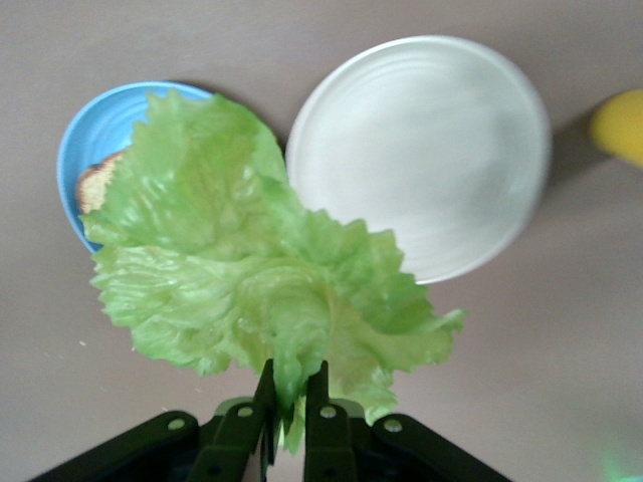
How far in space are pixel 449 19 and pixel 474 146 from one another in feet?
0.312

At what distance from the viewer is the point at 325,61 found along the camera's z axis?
0.972 feet

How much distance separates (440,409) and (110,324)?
1.307 feet

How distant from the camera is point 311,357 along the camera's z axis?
0.143m

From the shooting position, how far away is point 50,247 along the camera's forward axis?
1.293ft

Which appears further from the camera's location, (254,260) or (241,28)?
(241,28)

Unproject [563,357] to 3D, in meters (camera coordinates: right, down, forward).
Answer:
(0.257, 0.124, 0.415)

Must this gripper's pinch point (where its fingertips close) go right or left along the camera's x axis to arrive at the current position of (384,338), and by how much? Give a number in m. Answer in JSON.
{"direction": "right", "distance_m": 0.036}

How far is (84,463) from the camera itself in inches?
3.71

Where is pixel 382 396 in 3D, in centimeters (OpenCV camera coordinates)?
(2.5, 6.6, 16.6)

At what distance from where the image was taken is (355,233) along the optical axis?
0.141 metres

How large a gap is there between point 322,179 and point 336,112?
56 mm

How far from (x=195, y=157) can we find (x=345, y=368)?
98 millimetres

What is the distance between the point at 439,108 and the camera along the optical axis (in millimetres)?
301

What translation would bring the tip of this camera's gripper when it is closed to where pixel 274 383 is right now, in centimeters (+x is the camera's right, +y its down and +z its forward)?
(-0.7, -0.9, -2.5)

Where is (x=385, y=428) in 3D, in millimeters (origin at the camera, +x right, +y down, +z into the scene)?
(17, 52, 108)

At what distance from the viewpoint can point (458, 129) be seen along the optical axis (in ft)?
1.010

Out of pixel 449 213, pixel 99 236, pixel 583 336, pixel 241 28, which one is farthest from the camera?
pixel 583 336

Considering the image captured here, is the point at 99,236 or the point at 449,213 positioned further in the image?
the point at 449,213

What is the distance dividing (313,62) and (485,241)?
20.4 centimetres

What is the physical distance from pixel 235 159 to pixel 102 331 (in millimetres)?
404

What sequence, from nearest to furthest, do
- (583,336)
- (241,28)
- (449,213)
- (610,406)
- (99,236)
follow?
(99,236) → (241,28) → (449,213) → (583,336) → (610,406)

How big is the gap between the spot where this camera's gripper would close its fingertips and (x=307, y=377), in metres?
0.025

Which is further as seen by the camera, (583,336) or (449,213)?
(583,336)

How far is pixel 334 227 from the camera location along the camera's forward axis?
0.455 feet

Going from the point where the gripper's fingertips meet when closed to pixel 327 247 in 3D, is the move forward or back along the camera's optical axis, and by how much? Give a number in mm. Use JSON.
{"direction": "back", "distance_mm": 23}

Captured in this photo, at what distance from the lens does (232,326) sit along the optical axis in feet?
0.485
